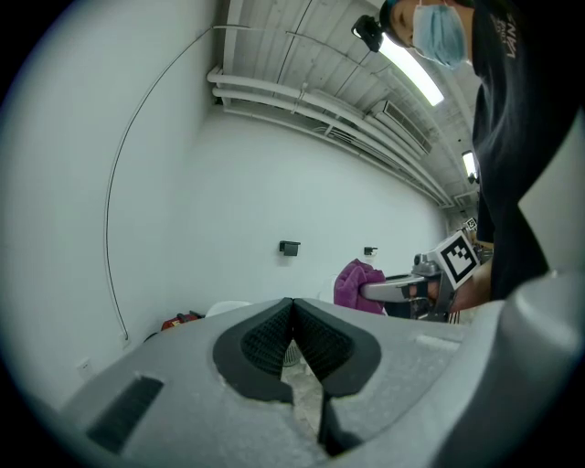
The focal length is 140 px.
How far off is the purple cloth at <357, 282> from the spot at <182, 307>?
About 150 centimeters
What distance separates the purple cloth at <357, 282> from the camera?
About 22 centimeters
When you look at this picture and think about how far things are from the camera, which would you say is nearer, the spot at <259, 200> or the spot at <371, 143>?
The spot at <259, 200>
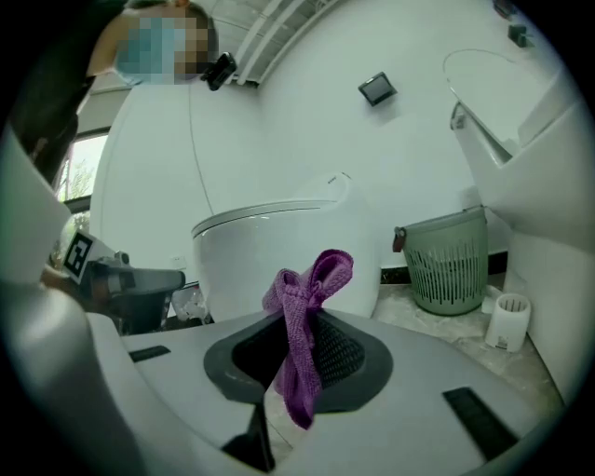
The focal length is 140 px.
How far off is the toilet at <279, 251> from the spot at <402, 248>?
About 43 centimeters
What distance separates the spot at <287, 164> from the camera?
About 124 centimeters
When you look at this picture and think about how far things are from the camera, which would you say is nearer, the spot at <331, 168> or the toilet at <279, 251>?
The toilet at <279, 251>
